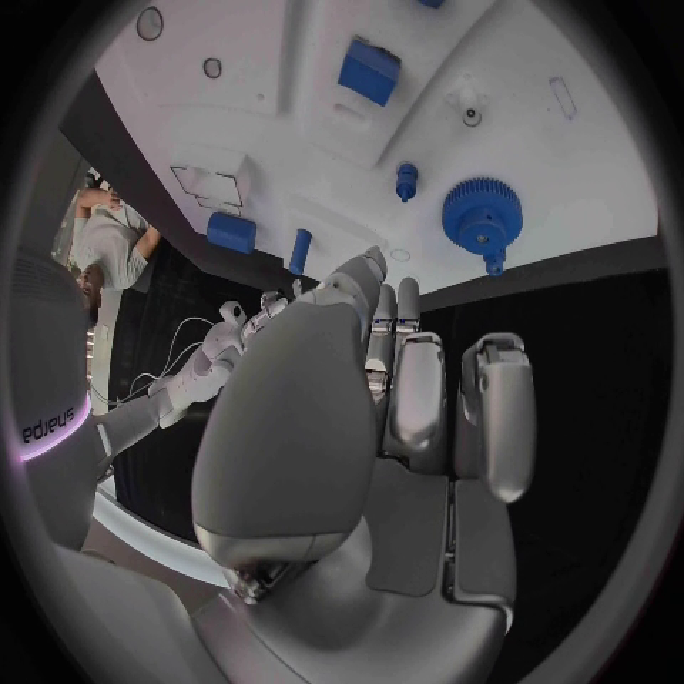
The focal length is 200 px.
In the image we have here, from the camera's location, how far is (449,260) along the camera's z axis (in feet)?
0.610

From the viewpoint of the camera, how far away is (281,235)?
0.223m

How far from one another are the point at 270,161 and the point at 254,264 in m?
0.249

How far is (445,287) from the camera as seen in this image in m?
0.241

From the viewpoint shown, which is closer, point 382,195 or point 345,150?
point 345,150

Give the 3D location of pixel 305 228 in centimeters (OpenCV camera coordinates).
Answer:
(-4.0, -9.4, 18.1)

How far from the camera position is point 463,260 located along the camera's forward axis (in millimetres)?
176

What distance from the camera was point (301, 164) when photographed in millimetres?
119

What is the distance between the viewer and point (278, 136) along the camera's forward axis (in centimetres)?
9.7

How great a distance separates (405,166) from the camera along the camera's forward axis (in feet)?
0.334

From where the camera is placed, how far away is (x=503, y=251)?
0.119 meters

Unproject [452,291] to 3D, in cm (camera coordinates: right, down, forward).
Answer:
(15.4, -6.0, 24.8)

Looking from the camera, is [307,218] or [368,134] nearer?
[368,134]

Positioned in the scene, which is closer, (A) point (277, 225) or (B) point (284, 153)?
(B) point (284, 153)

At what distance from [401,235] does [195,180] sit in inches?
7.75

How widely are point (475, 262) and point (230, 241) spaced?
0.909 ft

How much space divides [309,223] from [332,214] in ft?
0.076

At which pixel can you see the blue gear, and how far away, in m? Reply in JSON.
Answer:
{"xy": [483, 215], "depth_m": 0.098}
